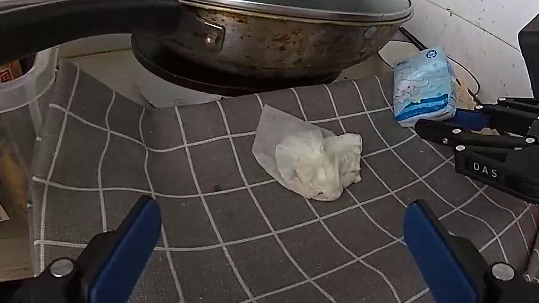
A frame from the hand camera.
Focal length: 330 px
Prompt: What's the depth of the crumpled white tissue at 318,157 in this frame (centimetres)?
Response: 22.3 cm

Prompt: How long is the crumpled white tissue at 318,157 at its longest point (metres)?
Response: 0.081 m

